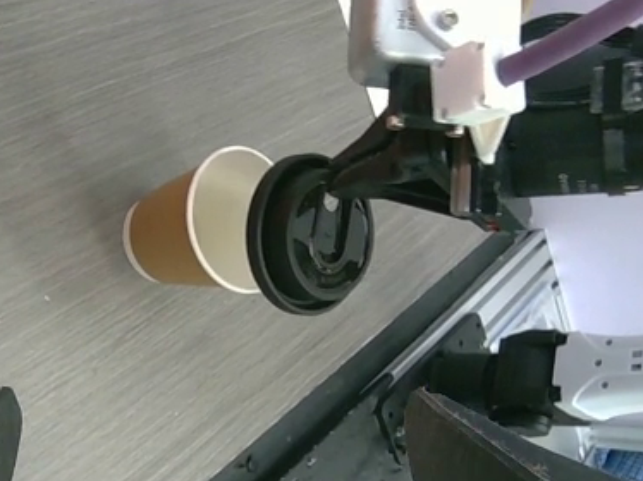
end effector to the black lid @ (x=310, y=239) axial (mm)	176
lateral move to align with the cup @ (x=186, y=231) (mm; positive means left)	17
L/R offset to the black lid @ (x=310, y=239) (mm; count left as positive)	-50
distance camera to the cup @ (x=186, y=231) (mm)	381
